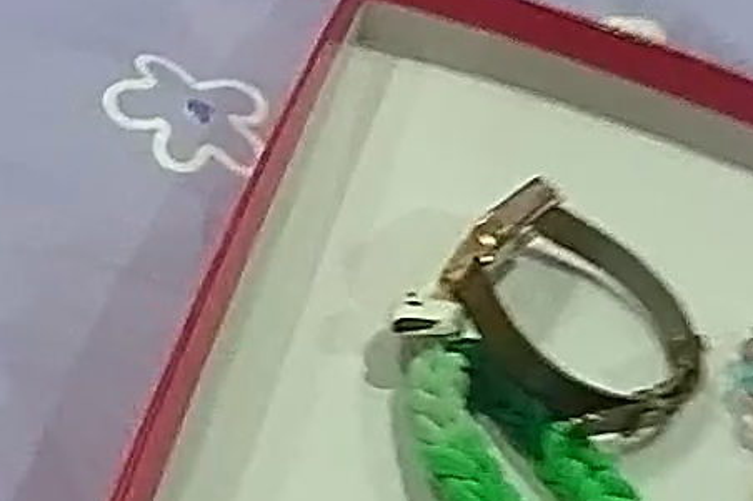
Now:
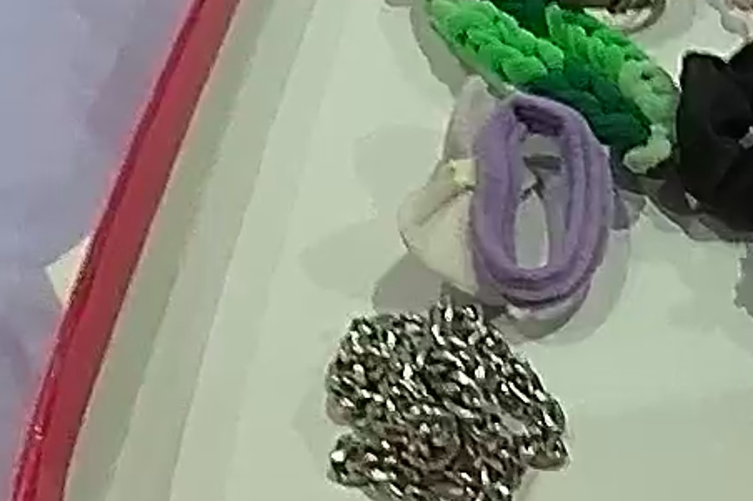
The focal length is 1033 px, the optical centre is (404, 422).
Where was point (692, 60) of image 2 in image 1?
out of view
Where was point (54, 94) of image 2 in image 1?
out of view
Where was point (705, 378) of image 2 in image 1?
out of view
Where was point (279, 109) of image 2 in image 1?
out of view
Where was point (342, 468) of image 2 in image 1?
out of view
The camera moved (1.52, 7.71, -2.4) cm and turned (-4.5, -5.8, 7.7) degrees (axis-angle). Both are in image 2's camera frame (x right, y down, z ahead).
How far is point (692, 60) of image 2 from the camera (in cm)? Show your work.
Match in image 1: out of view, so can't triangulate
Estimated depth ≈ 20.4 cm
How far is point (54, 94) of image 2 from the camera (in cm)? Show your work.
Match in image 1: out of view, so can't triangulate
Estimated depth ≈ 20.6 cm
